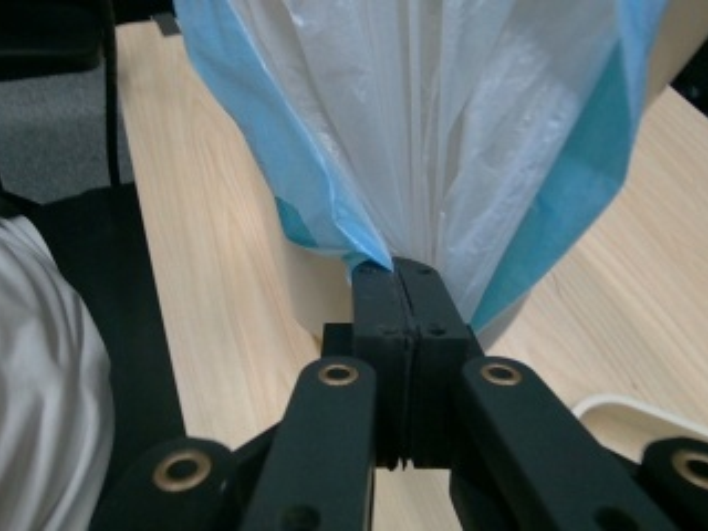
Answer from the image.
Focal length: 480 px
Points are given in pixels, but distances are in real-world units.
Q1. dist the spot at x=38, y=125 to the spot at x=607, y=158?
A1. 154.7cm

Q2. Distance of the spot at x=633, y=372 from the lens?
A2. 34.8cm

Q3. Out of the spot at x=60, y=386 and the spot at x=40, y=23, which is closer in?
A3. The spot at x=60, y=386

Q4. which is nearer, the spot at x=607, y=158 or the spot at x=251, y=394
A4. The spot at x=607, y=158

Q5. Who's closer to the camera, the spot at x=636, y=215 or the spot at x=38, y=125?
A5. The spot at x=636, y=215

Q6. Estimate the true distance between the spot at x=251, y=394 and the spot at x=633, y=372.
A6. 27.2cm

